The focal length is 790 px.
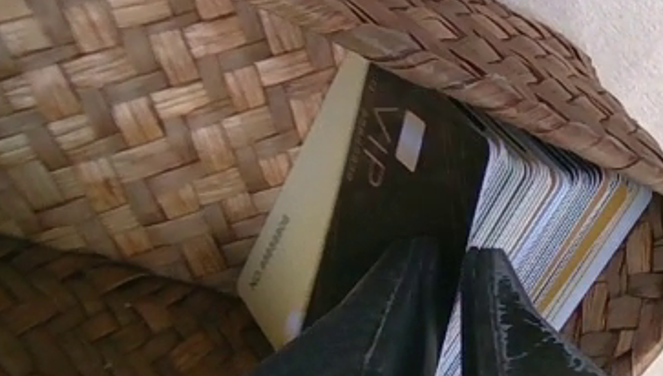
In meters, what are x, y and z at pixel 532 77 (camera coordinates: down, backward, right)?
(-0.021, -0.143, 0.038)

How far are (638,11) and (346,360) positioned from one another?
0.494ft

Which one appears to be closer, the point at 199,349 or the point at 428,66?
the point at 428,66

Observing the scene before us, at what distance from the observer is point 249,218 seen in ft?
0.716

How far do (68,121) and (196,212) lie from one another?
3.8cm

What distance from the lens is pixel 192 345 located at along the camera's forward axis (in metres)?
0.210

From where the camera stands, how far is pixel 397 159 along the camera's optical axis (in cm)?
17.0

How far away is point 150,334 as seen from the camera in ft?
0.679

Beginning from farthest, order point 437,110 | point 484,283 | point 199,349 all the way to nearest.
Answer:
point 199,349, point 437,110, point 484,283

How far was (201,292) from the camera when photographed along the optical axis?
22.8cm

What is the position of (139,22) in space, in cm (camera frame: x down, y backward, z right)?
(-3.8, -18.7, -4.2)

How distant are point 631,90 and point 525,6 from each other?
4.4cm

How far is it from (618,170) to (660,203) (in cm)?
3.6

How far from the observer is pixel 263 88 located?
19.8 cm

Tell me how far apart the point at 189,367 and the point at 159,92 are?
0.218ft

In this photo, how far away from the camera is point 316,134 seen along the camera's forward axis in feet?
0.661

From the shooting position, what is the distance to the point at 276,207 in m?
0.215

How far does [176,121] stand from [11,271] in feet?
0.170

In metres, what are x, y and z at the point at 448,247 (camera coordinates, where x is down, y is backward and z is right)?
(0.012, -0.154, 0.023)

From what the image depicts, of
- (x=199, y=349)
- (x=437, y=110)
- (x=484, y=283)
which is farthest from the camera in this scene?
(x=199, y=349)

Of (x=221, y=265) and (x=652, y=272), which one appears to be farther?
(x=221, y=265)

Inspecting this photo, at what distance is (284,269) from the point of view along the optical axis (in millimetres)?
210

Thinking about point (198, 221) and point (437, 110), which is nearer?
point (437, 110)
